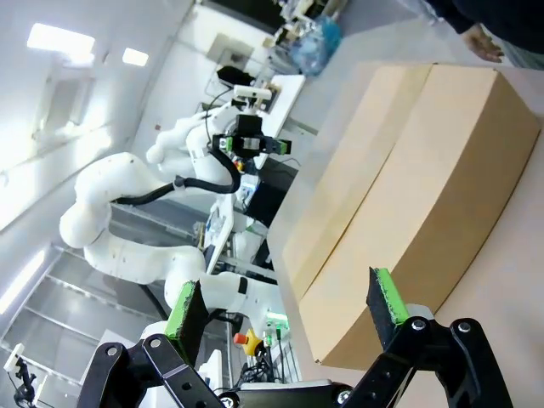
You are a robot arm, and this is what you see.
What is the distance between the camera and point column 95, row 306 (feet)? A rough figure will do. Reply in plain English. Along the camera's viewing axis, point column 95, row 306 is 10 feet out.
